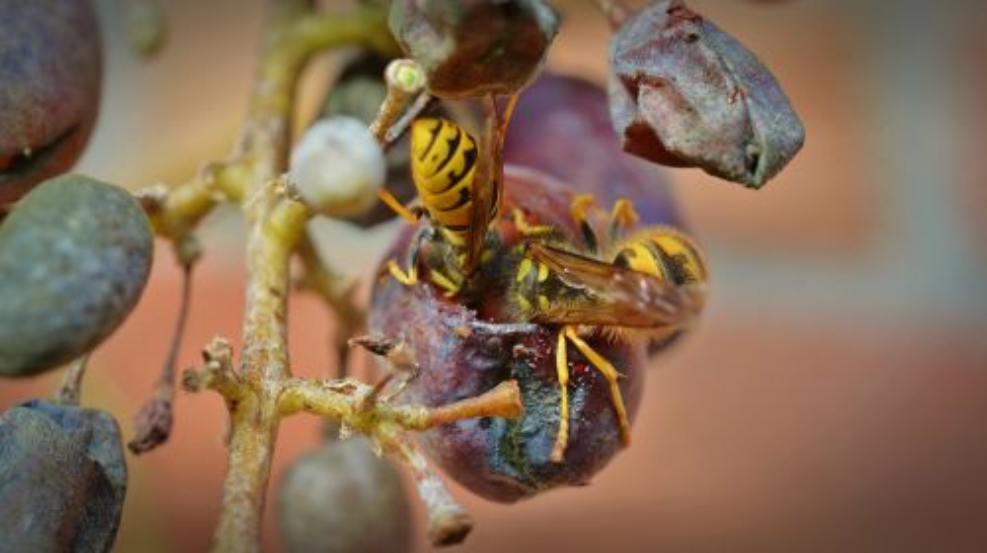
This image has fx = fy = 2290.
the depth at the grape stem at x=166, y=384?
The depth is 131 mm.

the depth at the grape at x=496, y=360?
The depth is 118 mm.

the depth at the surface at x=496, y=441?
The depth is 120 mm.

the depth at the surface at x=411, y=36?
The depth is 107 mm.

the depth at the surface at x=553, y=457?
The depth is 118 mm.

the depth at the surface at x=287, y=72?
The depth is 144 mm.

